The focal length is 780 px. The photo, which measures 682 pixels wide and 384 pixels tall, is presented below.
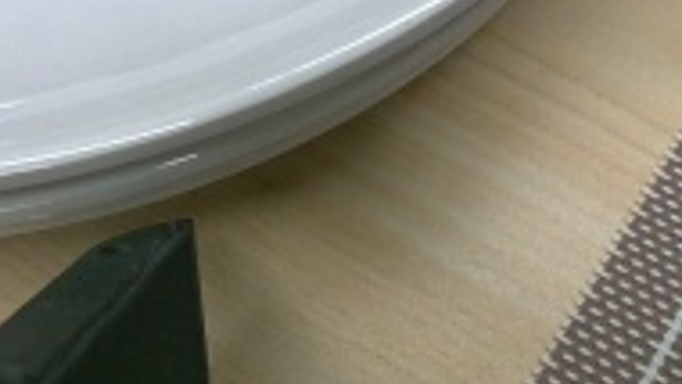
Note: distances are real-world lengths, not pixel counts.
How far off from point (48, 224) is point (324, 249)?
36 millimetres

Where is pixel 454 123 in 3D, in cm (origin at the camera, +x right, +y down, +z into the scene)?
(1.8, -1.1, 12.1)

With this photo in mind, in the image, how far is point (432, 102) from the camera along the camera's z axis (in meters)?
0.12

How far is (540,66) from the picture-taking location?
125 mm

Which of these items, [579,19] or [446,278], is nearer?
[446,278]

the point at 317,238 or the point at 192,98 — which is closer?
the point at 192,98

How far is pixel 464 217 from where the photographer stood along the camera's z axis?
0.11 meters

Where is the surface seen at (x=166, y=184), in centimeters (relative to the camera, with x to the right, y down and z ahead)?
(-2.0, -0.1, 9.4)

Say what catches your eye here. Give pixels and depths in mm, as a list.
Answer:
- plates [131, 141]: 90 mm

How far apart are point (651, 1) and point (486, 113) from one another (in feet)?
0.12

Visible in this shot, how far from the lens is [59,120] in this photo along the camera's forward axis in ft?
0.31

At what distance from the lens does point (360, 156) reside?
0.12m

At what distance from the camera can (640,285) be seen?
10.4cm

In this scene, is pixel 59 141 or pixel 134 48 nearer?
pixel 59 141

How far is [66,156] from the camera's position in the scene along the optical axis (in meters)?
0.09

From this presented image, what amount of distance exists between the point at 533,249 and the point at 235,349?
1.71 inches

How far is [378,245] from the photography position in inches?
4.42

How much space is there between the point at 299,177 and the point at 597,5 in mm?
59
